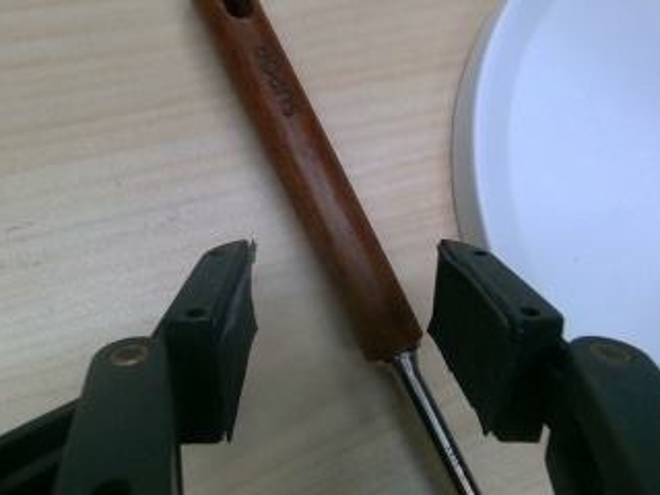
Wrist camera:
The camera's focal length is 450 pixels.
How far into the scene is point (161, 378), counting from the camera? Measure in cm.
6 centimeters, roughly.
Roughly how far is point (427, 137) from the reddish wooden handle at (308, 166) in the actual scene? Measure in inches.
My estimate is 2 inches.
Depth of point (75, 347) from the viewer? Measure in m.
Point (75, 347) sits about 0.11 meters away.
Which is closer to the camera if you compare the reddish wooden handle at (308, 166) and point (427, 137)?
The reddish wooden handle at (308, 166) is in front.
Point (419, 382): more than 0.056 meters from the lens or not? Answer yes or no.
yes
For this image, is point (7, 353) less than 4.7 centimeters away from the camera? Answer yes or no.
no
